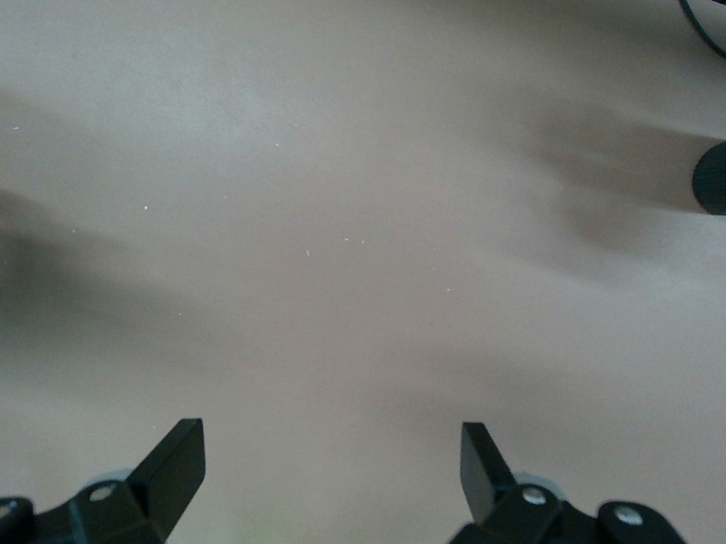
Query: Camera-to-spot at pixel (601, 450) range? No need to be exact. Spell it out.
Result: Sixty-two centimetres
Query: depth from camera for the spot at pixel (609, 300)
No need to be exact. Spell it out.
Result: Fifty-nine centimetres
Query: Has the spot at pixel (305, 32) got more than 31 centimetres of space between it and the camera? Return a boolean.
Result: True
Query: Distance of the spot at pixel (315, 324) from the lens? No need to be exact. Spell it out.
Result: Fifty-nine centimetres
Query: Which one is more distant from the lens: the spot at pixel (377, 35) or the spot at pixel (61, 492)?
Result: The spot at pixel (61, 492)
